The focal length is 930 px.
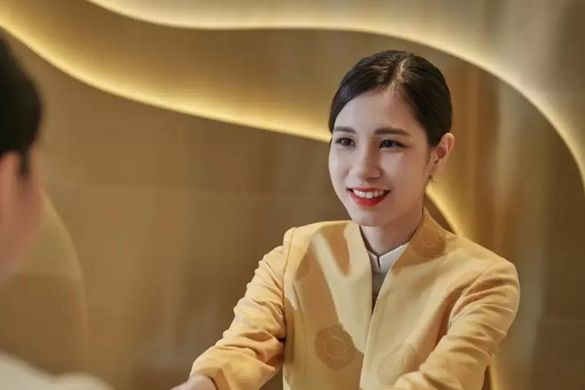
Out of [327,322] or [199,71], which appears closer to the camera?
[327,322]

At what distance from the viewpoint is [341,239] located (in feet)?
5.51

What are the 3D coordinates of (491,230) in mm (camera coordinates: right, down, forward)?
(428, 78, 2064)

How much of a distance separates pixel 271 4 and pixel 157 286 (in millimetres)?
685

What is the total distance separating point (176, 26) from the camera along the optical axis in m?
2.13

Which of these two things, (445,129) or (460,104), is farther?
(460,104)

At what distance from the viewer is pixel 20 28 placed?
6.89 feet

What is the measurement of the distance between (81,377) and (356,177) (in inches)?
38.9

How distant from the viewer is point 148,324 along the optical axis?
208 centimetres

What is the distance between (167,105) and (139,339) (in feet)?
1.76

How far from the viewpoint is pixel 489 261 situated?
158 cm

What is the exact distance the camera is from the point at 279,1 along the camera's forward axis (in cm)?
211

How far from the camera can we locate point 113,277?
2.08 metres

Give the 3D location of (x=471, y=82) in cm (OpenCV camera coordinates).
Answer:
(39, -24, 208)

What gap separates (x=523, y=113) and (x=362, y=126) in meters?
0.62

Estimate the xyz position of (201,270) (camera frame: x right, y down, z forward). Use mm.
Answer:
(-206, 170, 2083)

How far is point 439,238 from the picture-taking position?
5.30 feet

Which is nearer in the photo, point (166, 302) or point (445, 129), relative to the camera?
point (445, 129)

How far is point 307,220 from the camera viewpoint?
2.07 m

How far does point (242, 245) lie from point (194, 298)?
0.16m

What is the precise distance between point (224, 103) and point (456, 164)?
53cm
